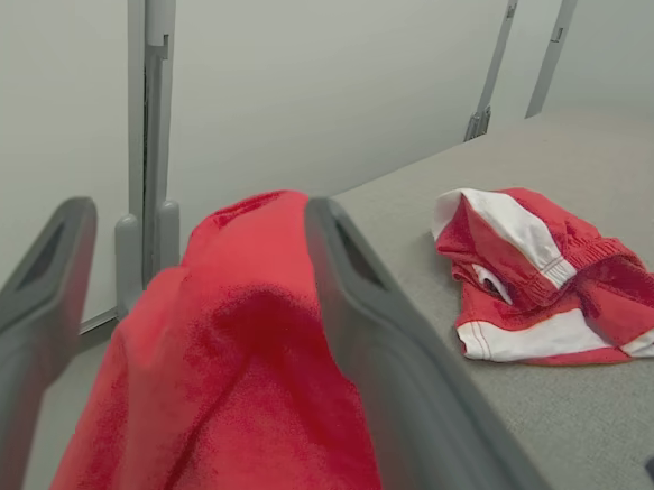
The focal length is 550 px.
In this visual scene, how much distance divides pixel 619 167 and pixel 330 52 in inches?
18.70

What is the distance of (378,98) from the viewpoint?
116.2 centimetres

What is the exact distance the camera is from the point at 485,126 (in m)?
1.636

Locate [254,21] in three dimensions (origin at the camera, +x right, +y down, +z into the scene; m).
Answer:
(-0.106, -0.338, 0.796)

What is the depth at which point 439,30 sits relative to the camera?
4.014ft

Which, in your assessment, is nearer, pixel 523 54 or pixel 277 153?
pixel 277 153

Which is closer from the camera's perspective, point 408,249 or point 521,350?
point 521,350

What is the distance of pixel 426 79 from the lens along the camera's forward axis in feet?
4.213

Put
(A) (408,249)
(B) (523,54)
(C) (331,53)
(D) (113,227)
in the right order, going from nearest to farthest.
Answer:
(A) (408,249), (D) (113,227), (C) (331,53), (B) (523,54)

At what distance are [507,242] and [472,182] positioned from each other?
26.7 centimetres

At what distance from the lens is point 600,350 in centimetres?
47.7

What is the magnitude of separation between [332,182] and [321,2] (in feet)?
1.290

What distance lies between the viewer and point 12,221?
2.064ft

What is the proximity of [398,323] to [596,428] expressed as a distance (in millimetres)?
408

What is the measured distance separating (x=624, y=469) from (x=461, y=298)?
16.6 centimetres

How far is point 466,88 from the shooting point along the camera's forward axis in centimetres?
146.4

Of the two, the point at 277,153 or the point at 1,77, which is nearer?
the point at 1,77

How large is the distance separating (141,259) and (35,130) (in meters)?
0.302

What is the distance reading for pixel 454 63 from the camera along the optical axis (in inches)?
53.21

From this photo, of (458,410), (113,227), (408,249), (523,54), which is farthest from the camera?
(523,54)

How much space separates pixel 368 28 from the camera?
3.366ft

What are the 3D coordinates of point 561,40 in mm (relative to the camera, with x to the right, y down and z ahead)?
(558, -493, 1384)

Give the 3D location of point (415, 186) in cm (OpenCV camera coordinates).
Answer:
(11.2, -7.6, 73.5)
